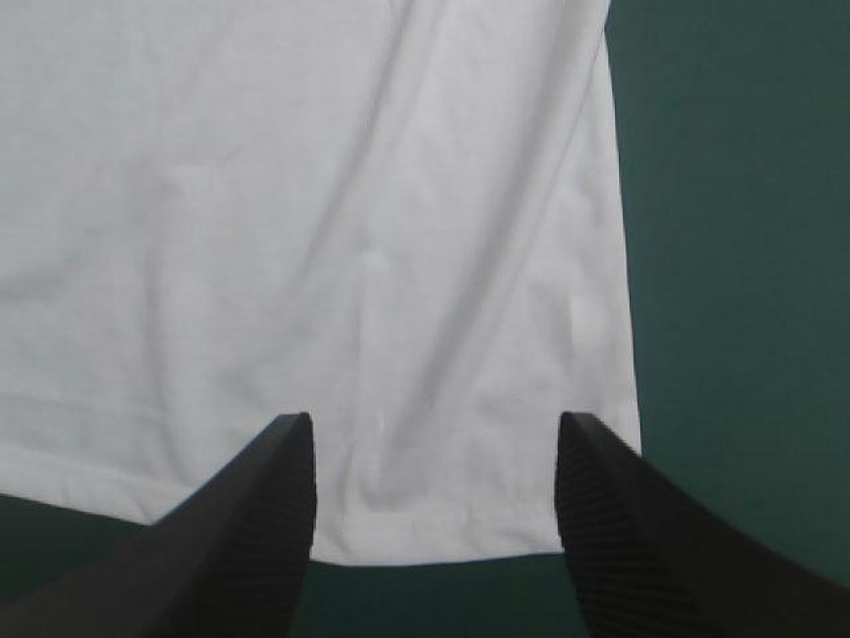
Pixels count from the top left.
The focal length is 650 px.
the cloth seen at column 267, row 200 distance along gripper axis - 0.17 meters
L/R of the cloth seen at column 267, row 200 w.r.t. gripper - Left
